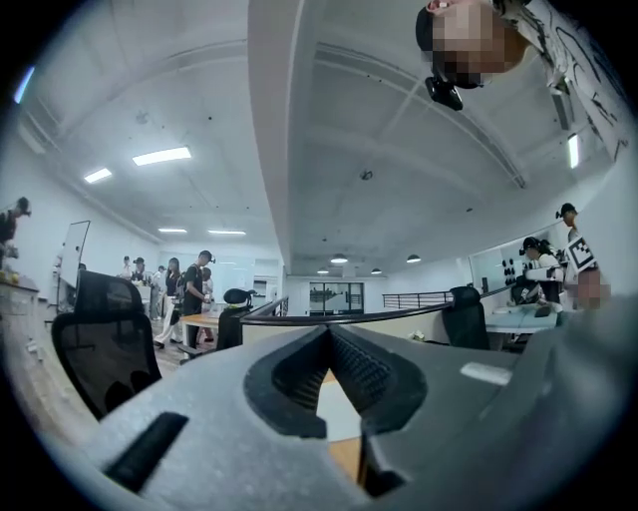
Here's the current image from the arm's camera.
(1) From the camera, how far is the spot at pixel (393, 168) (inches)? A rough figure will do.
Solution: 108 inches.
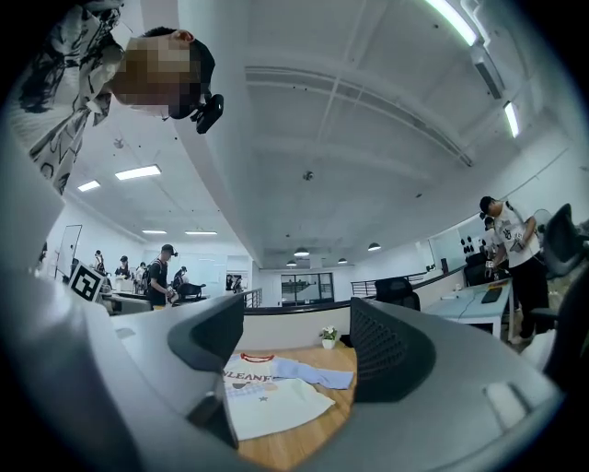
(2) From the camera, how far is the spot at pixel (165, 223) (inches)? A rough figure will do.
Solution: 180 inches.
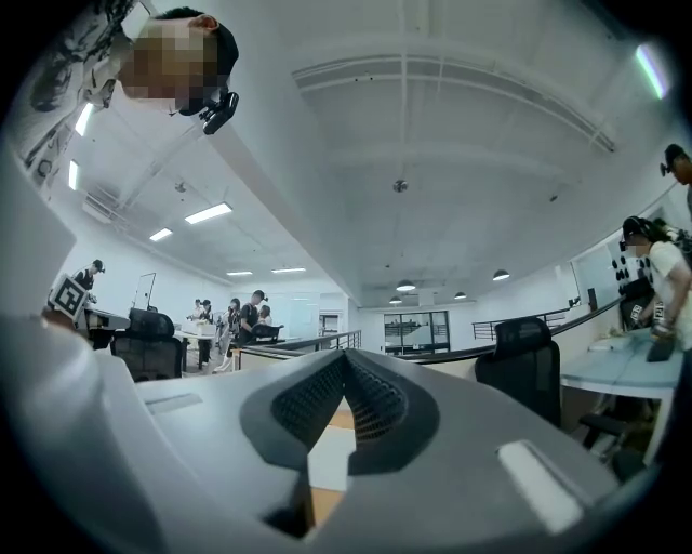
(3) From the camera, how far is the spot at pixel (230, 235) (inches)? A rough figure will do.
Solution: 168 inches.
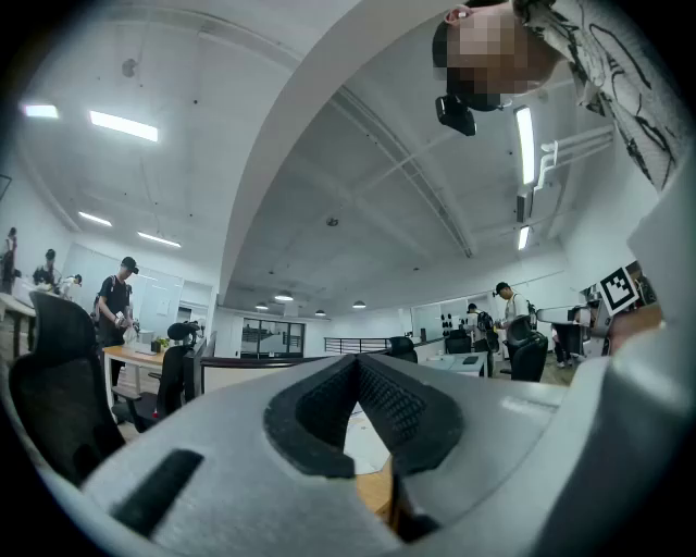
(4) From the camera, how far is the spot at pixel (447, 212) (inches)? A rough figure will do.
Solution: 114 inches.
